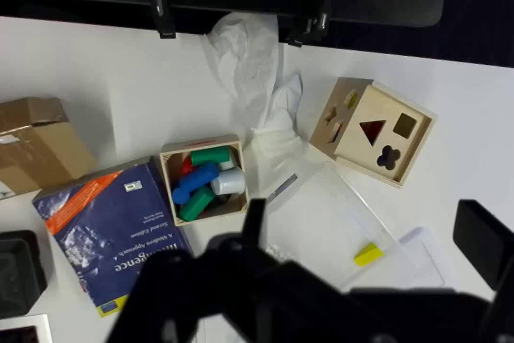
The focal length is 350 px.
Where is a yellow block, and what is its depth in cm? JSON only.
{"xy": [368, 255], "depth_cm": 80.7}
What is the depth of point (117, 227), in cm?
60.5
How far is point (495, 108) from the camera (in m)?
0.790
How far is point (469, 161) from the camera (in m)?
0.816
